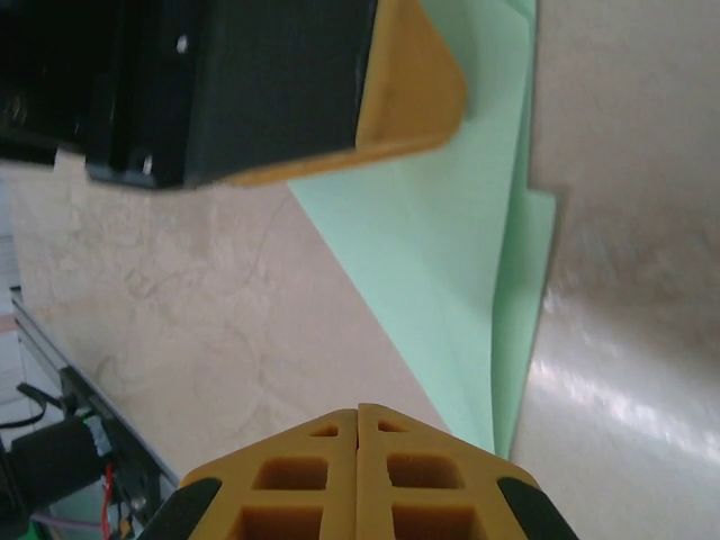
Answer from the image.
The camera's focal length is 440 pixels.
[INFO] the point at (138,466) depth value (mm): 348
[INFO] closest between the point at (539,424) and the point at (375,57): point at (375,57)
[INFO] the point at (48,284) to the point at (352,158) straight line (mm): 488
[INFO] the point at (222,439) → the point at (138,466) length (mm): 136
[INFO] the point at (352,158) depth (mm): 103
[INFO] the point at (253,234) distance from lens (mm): 203
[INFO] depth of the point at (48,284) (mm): 464
